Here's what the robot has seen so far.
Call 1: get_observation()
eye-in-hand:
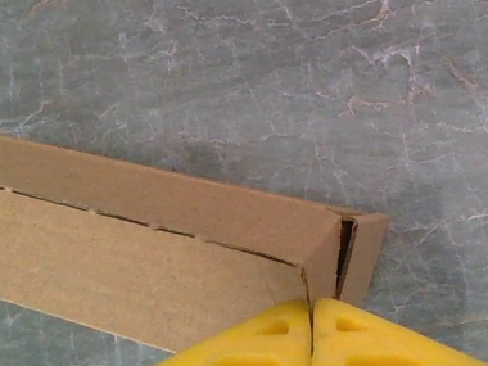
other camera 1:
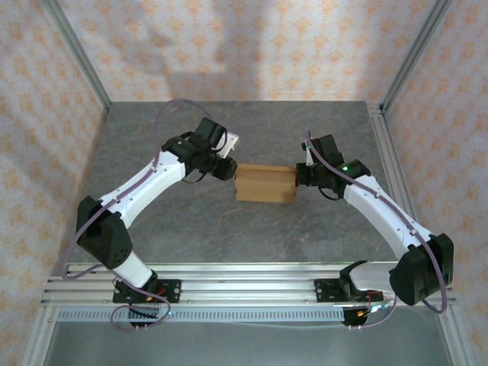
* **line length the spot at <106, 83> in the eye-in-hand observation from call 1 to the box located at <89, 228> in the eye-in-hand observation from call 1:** 203 millimetres
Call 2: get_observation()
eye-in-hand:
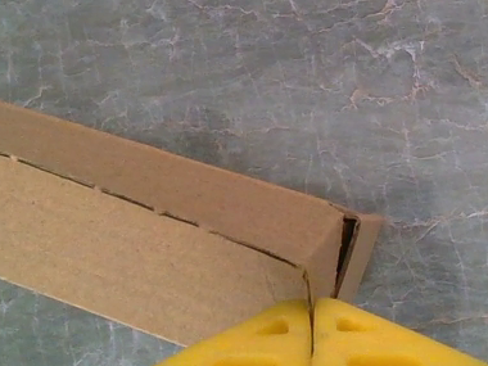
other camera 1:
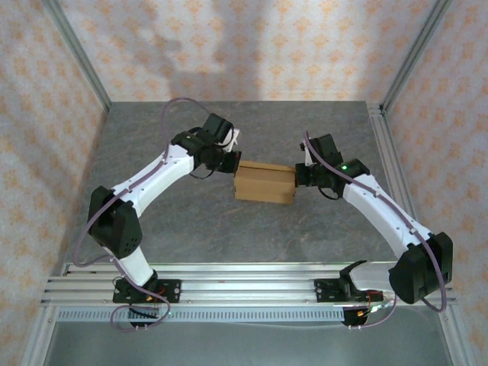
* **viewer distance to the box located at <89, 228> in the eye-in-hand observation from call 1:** 120 millimetres
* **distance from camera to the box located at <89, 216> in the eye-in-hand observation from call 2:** 118 millimetres
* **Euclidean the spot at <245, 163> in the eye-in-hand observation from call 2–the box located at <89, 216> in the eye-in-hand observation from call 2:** 159 millimetres
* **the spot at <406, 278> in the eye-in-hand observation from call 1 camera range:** 245 millimetres
